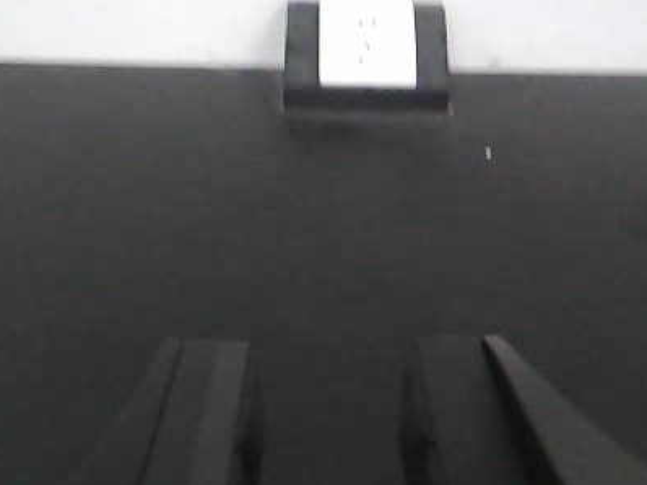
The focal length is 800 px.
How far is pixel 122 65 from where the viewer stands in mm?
761

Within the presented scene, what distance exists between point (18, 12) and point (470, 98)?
16.78 inches

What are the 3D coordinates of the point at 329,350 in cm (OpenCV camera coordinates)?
(0.3, 6.3, 47.7)

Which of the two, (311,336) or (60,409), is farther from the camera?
(311,336)

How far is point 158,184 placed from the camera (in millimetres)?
609

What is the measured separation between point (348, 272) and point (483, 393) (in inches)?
16.92

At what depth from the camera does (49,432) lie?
427 millimetres

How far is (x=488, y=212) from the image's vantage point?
59.0 cm

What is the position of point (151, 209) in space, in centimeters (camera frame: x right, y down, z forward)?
(-12.4, -2.4, 58.4)

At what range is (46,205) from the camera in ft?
1.913

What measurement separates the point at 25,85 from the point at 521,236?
462mm

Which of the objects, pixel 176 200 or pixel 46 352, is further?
pixel 176 200

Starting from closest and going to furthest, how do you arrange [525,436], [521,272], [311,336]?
1. [525,436]
2. [311,336]
3. [521,272]

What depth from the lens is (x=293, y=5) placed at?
0.724 m

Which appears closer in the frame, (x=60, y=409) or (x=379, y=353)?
(x=60, y=409)

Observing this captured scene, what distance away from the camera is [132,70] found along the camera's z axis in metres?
0.756

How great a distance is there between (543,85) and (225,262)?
0.382m

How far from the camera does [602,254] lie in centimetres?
55.3

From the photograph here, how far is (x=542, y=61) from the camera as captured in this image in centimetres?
76.7

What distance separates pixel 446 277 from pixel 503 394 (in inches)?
17.03

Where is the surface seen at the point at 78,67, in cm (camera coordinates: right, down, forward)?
(-23.2, -16.6, 75.7)

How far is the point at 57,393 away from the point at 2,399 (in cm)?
2.8

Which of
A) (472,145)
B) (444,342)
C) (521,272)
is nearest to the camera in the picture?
(444,342)
